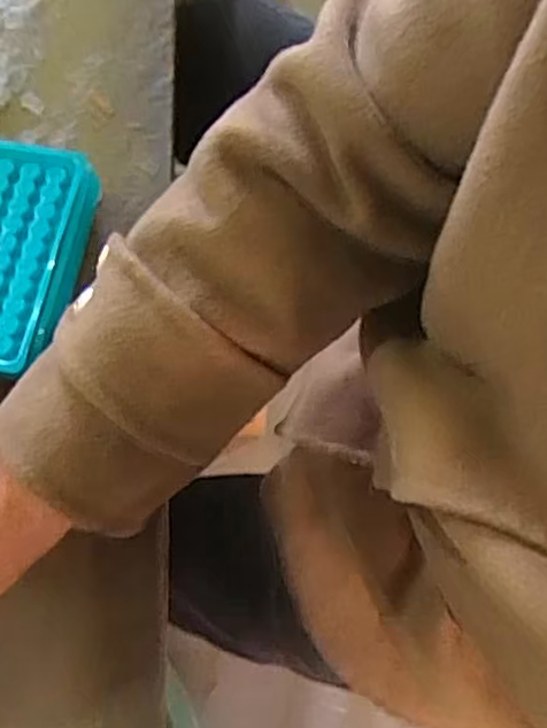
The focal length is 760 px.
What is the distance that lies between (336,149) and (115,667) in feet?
0.872

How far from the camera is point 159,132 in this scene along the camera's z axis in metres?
0.469

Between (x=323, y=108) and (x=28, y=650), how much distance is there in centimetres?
29.0

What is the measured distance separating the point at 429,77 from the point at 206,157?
0.305 feet

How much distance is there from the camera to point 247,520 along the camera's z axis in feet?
2.685

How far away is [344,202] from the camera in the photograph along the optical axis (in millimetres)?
292

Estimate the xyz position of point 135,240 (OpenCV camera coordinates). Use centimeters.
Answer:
(-6.0, -5.2, 32.0)

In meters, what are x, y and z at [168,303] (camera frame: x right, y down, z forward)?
(-0.042, -0.023, 0.294)

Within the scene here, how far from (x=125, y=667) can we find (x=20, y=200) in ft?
0.841

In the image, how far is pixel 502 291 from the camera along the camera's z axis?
22.9 cm

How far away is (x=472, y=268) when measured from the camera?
236 millimetres

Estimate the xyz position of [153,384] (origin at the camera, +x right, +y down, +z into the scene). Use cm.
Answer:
(-4.8, 0.8, 29.3)

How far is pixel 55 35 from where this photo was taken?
0.492m

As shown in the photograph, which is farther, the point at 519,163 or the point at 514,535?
the point at 514,535

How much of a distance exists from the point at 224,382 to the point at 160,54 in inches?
11.07

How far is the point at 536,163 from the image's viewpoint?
208 mm

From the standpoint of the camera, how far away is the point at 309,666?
1.811 ft

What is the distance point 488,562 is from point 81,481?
0.156m

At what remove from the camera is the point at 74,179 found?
0.416 metres
